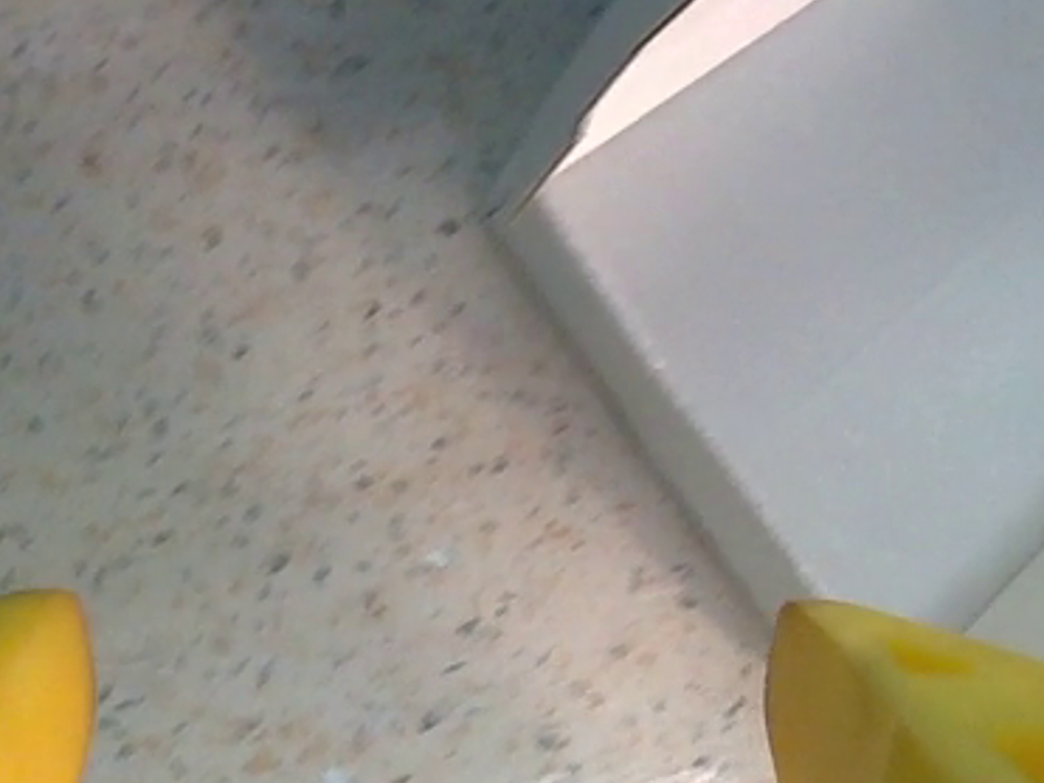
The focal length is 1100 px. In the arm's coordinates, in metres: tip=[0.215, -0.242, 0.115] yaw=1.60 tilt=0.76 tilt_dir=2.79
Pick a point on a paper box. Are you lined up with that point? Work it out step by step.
Paper box: pixel (910, 192)
Spot straight below the gripper: (228, 575)
Error right in the picture ≈ 0.150 m
Error up in the picture ≈ 0.083 m
Picture right, in the arm's axes = (cos(yaw), sin(yaw)) = (cos(1.60), sin(1.60)) = (-0.029, 1.000)
Picture up, in the arm's axes = (-sin(yaw), cos(yaw)) = (-1.000, -0.029)
Move = error right × picture right + error up × picture up = 0.150 × (-0.029, 1.000) + 0.083 × (-1.000, -0.029) = (-0.087, 0.148) m
Target = tip + move = (0.215, -0.242) + (-0.087, 0.148) = (0.128, -0.094) m
Distance to move = √((-0.087)² + 0.148²) = 0.172 m
Lined up (within 0.02 m)? 0.172 ≥ 0.02, so no
